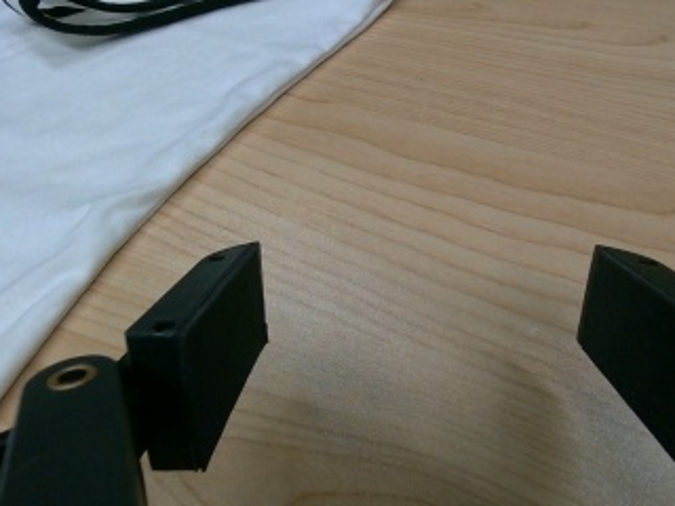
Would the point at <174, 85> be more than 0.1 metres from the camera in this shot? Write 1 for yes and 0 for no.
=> 1
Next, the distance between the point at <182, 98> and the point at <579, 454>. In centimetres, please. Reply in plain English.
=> The actual distance between the point at <182, 98> and the point at <579, 454> is close to 18.1 centimetres.
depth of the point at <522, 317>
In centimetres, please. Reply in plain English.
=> Looking through the camera, the point at <522, 317> is about 11.9 centimetres away.
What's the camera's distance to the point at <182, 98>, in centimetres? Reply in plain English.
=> The point at <182, 98> appears at a camera distance of 18.8 centimetres.
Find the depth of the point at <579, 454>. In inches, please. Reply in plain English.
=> The point at <579, 454> is at a depth of 3.9 inches.
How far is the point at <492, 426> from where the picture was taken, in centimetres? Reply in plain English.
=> The point at <492, 426> has a depth from the camera of 10.4 centimetres.
